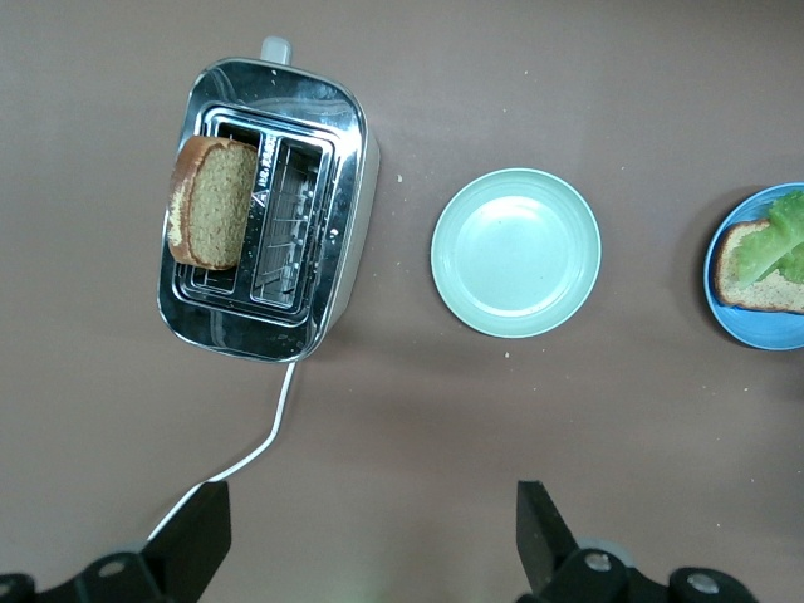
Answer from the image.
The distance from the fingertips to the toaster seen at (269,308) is 0.284 meters.
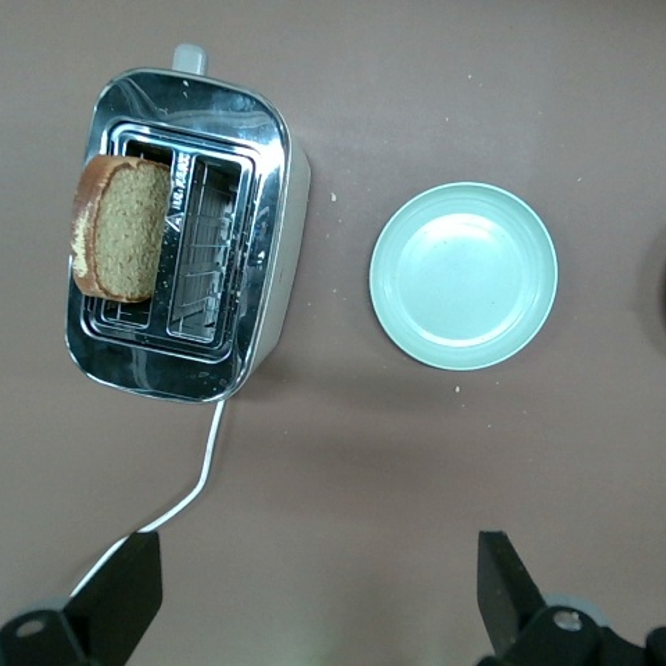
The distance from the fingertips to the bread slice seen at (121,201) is 0.303 meters.
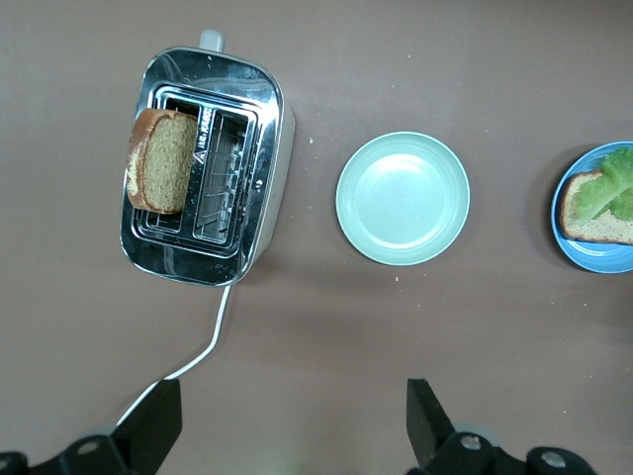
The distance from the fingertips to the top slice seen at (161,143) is 0.298 meters.
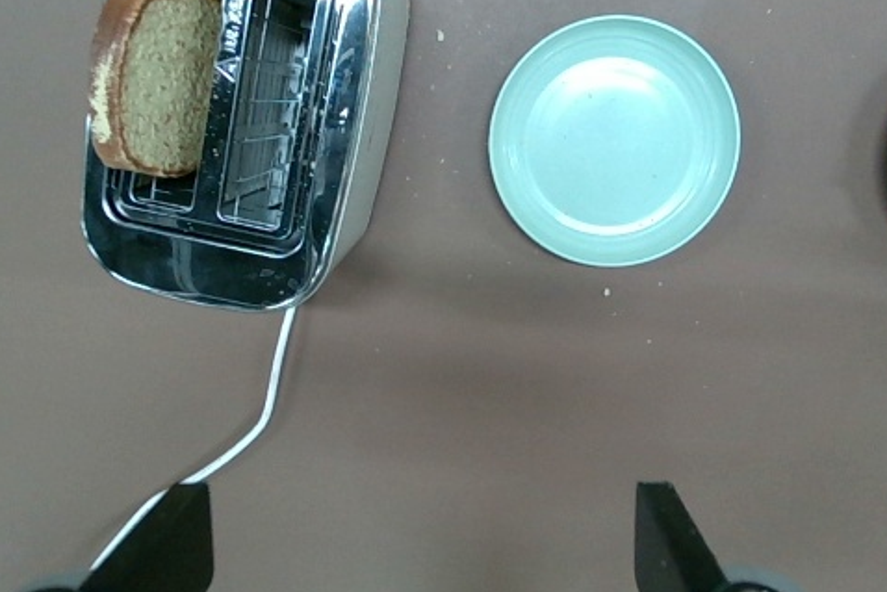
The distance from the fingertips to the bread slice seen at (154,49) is 0.304 meters.
